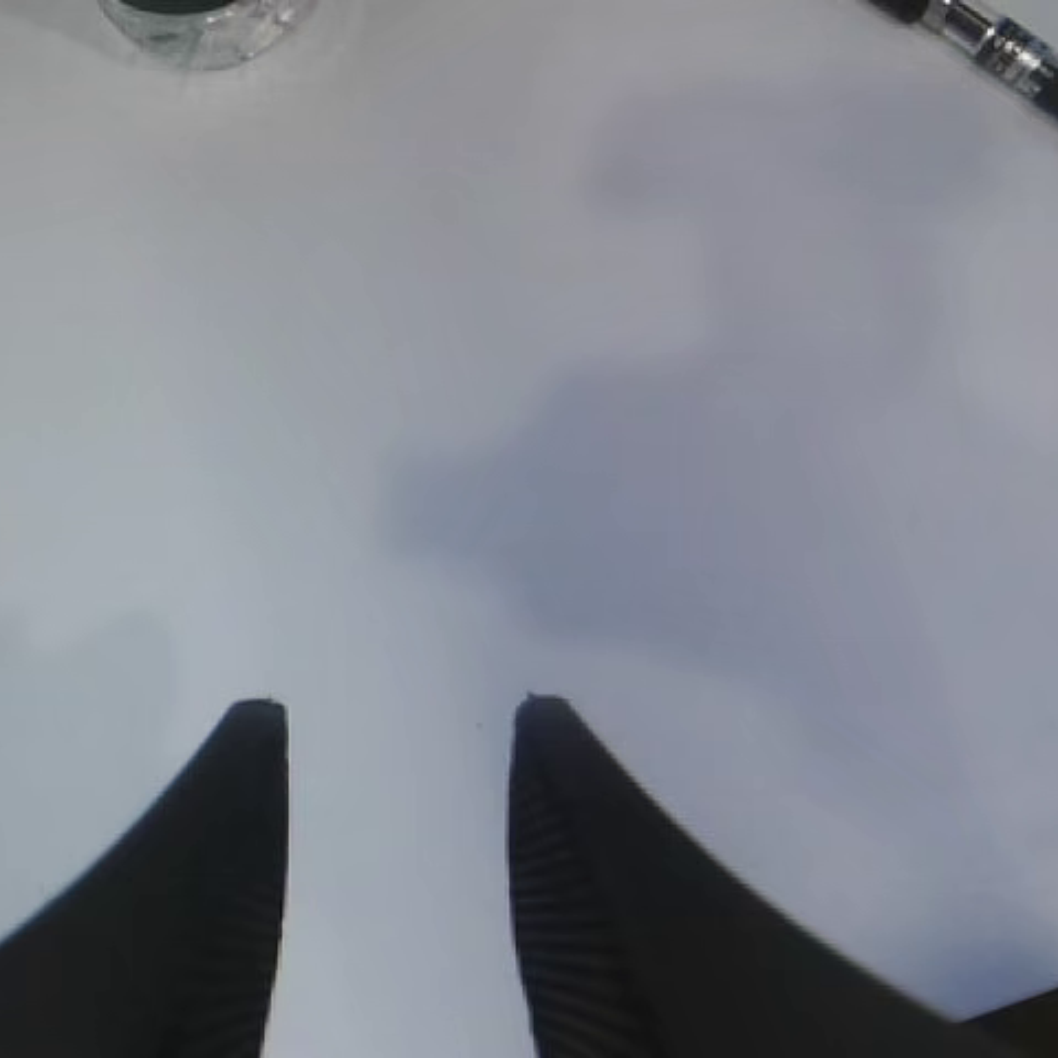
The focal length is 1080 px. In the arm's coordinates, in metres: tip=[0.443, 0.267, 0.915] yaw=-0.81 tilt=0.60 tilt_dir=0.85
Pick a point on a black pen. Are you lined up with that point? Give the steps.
Black pen: at (992, 38)
Where the gripper would land if lowered vertically: (427, 765)
Gap right in the image ≈ 0.143 m
Gap up in the image ≈ 0.181 m
Image right, in the arm's axes = (cos(yaw), sin(yaw)) = (cos(-0.81), sin(-0.81)) = (0.689, -0.724)
Image up, in the arm's axes = (-sin(yaw), cos(yaw)) = (0.724, 0.689)
Move = gap right · image right + gap up · image up = 0.143 · (0.689, -0.724) + 0.181 · (0.724, 0.689) = (0.230, 0.021) m
New position = tip + move = (0.443, 0.267) + (0.230, 0.021) = (0.673, 0.288) m
Distance to move = √(0.230² + 0.021²) = 0.231 m
Lined up (within 0.02 m)? 0.231 ≥ 0.02, so no
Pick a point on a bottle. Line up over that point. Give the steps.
Bottle: at (195, 34)
Where the gripper would land if lowered vertically: (427, 765)
Gap right in the image ≈ -0.059 m
Gap up in the image ≈ 0.182 m
Image right, in the arm's axes = (cos(yaw), sin(yaw)) = (cos(-0.81), sin(-0.81)) = (0.689, -0.724)
Image up, in the arm's axes = (-sin(yaw), cos(yaw)) = (0.724, 0.689)
Move = gap right · image right + gap up · image up = -0.059 · (0.689, -0.724) + 0.182 · (0.724, 0.689) = (0.091, 0.168) m
New position = tip + move = (0.443, 0.267) + (0.091, 0.168) = (0.534, 0.435) m
Distance to move = √(0.091² + 0.168²) = 0.191 m
Already lined up (within 0.02 m)? 0.191 ≥ 0.02, so no
